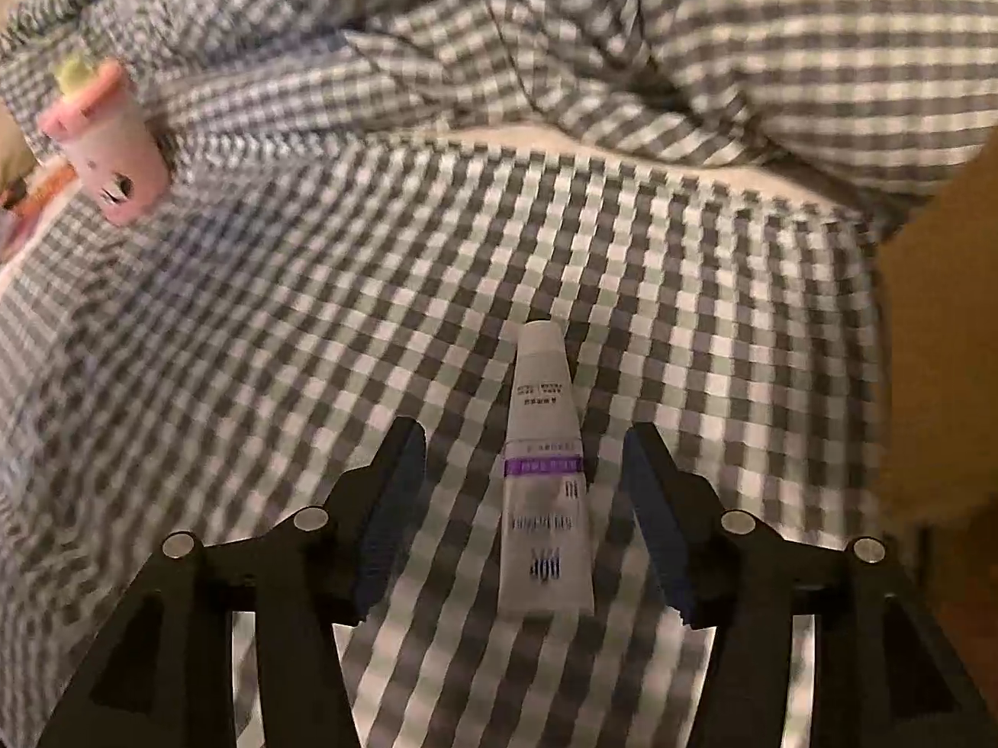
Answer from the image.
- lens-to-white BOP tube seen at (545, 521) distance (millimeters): 159
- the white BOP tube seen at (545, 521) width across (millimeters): 30
